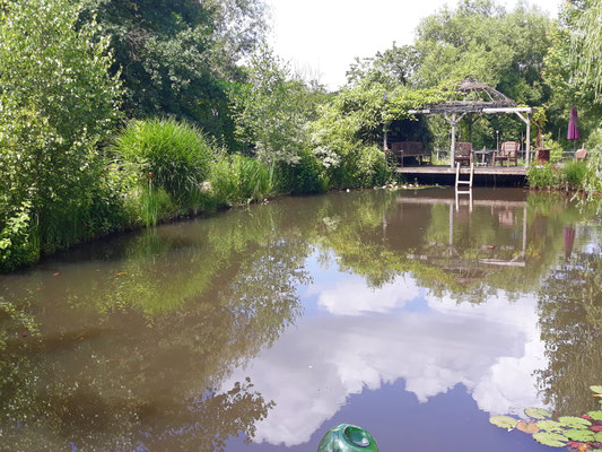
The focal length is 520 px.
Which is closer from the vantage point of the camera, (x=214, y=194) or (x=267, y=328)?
(x=267, y=328)

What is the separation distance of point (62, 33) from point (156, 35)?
860cm

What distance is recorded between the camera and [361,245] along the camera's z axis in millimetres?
8491

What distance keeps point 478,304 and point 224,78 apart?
56.5ft

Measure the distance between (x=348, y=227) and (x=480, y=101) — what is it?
11.0 meters

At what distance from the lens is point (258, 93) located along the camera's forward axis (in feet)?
48.9

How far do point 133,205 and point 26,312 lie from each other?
15.5 ft

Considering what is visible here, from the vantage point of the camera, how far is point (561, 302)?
521 centimetres

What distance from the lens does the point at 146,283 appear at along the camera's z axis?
6303 millimetres

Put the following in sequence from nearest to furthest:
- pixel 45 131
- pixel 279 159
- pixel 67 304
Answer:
pixel 67 304, pixel 45 131, pixel 279 159

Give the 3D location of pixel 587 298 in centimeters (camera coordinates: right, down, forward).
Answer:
(294, 75, 527)

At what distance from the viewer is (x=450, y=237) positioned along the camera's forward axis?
8.98m

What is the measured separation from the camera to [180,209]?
1116 centimetres

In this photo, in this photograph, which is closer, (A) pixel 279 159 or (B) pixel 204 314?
(B) pixel 204 314

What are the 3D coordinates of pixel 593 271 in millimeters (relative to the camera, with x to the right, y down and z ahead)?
(3604, 563, 6324)

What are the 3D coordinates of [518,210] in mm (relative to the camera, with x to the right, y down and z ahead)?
(5165, -361, 12229)

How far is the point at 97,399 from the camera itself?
346cm

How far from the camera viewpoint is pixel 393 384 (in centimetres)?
358

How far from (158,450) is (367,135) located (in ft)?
57.5

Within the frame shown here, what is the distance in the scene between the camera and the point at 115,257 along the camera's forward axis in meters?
7.67

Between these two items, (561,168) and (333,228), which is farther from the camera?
(561,168)

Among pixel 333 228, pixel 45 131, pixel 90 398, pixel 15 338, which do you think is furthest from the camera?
pixel 333 228

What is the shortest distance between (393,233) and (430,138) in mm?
13168
